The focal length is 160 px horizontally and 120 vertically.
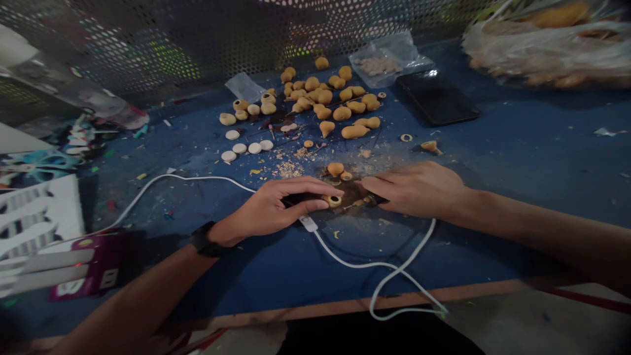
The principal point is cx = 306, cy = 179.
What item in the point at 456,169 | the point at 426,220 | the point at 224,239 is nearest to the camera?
the point at 224,239

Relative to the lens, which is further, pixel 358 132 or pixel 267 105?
pixel 267 105

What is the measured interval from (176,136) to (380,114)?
42.3 cm

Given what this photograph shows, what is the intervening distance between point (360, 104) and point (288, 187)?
24.7 cm

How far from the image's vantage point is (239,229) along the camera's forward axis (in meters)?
0.177

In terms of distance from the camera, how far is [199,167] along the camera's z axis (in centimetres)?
29.6

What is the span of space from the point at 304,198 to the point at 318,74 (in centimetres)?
38.4

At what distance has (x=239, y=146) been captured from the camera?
0.296m

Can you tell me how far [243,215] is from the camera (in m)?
0.182

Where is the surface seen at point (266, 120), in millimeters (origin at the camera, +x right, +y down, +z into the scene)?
(-82, -160, 320)

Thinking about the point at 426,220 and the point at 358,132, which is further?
the point at 358,132

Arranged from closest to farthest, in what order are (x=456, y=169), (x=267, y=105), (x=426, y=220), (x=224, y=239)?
(x=224, y=239) < (x=426, y=220) < (x=456, y=169) < (x=267, y=105)

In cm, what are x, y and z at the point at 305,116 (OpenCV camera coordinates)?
(-0.1, -16.6, 31.2)

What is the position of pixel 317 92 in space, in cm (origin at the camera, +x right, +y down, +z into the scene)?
(2.1, -21.5, 29.2)

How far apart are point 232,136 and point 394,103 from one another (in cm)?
32.3

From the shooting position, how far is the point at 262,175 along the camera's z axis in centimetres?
26.9

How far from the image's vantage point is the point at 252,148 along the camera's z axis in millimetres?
285

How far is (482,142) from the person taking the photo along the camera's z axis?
244 millimetres

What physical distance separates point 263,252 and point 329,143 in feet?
0.815

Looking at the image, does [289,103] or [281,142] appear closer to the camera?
[281,142]

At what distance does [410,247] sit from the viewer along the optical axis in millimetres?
196

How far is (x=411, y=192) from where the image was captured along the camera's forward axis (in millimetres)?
158

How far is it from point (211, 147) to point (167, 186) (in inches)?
4.90
